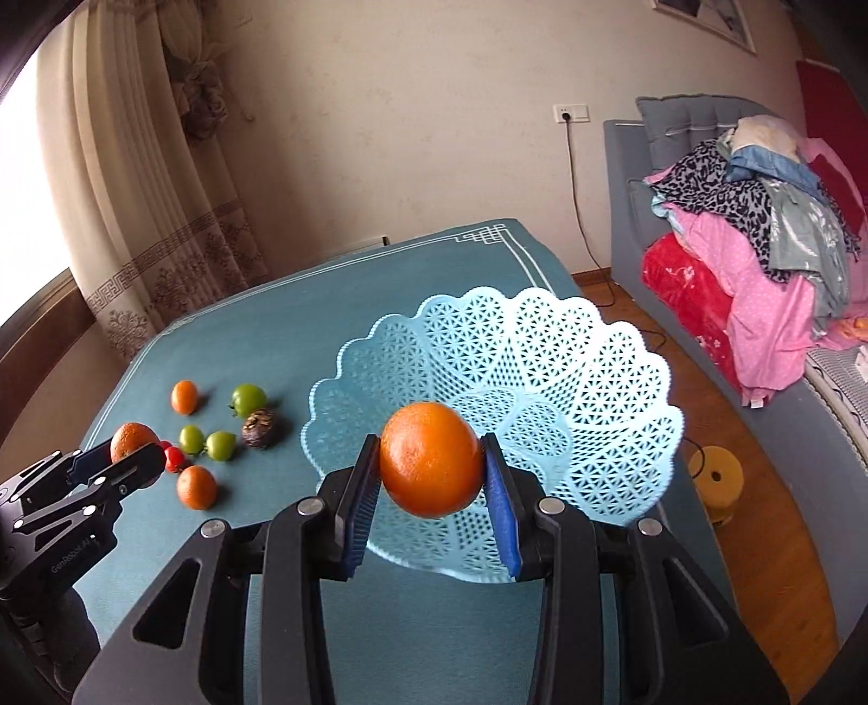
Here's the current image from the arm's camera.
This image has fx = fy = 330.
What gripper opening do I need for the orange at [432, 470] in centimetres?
3.4 centimeters
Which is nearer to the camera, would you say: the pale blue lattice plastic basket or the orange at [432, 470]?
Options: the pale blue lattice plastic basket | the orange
the orange
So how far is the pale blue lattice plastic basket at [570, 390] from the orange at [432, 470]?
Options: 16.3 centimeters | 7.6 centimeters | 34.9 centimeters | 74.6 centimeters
16.3 centimeters
